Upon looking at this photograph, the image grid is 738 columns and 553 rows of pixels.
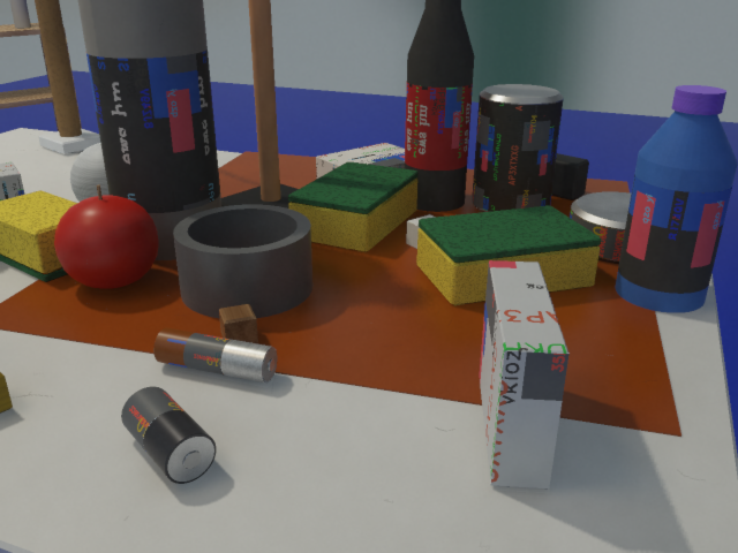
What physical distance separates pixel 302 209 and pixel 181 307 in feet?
0.47

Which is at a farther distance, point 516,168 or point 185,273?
point 516,168

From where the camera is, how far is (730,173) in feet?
1.46

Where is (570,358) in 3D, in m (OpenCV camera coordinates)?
(0.123, 0.050, 0.426)

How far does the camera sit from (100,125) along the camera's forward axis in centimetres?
52.6

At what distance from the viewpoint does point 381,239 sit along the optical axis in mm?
591

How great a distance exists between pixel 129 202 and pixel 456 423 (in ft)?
0.93

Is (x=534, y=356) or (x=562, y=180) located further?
(x=562, y=180)

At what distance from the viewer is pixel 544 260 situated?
0.49m

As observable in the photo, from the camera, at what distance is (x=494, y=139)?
61.9cm

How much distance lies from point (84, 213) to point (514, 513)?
341mm

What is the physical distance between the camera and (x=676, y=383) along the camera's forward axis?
405 mm

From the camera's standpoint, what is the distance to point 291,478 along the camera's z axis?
331 mm

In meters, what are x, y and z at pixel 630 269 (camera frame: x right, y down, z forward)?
(0.182, -0.005, 0.487)

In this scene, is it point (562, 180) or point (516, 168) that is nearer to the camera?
point (516, 168)

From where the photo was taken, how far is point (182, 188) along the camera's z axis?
537mm

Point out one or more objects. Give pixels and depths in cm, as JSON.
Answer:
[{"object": "bottle", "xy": [678, 206], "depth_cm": 44.9}, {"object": "sponge", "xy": [505, 237], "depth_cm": 49.9}, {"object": "battery", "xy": [168, 434], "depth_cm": 32.1}]

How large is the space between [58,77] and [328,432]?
652 millimetres
